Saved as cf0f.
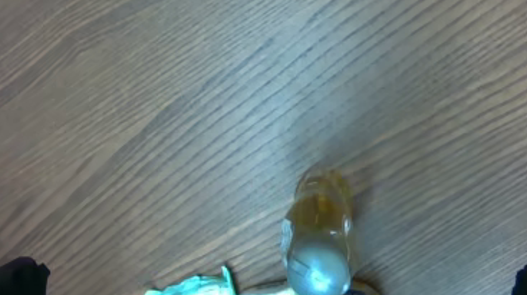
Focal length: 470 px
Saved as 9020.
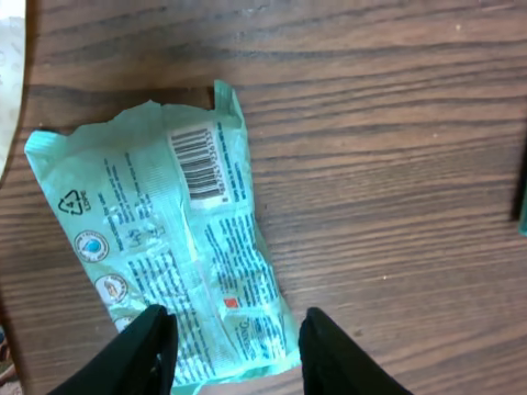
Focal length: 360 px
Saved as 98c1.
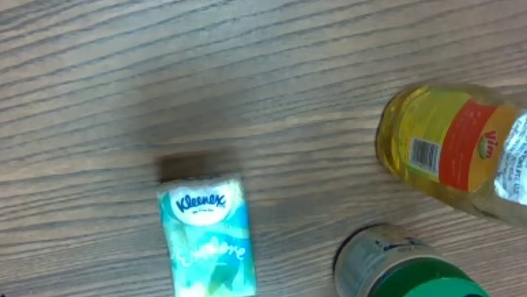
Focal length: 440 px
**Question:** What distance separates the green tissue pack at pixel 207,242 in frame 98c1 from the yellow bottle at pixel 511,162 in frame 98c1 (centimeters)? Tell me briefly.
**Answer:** Roughly 16.5 centimeters in a straight line.

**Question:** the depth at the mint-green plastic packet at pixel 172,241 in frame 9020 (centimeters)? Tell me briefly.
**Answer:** Depth: 12.9 centimeters.

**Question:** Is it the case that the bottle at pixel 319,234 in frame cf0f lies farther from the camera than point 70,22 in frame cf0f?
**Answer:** Nope.

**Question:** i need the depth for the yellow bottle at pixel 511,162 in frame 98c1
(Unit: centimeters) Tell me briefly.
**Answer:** It's roughly 17.8 centimeters from the lens.

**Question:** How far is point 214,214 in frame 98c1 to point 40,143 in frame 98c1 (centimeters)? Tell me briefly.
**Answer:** It comes to 11.7 centimeters.

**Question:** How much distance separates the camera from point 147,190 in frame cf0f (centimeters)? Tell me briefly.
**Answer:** 41.6 centimeters or so.

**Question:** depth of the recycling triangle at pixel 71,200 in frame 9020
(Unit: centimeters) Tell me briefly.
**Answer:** I'd estimate 11.8 centimeters.

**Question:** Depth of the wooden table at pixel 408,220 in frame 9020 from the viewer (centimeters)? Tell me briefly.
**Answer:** Looks like 17.5 centimeters.

